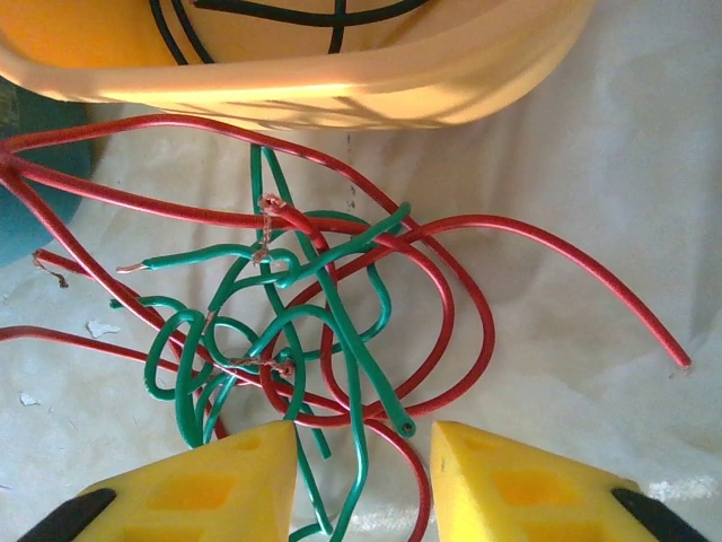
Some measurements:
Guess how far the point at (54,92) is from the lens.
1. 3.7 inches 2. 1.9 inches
1.
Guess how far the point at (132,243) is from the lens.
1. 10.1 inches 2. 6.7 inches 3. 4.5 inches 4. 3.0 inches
2.
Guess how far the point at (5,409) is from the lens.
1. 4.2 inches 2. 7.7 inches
2.
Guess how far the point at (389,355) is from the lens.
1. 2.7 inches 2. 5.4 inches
2.
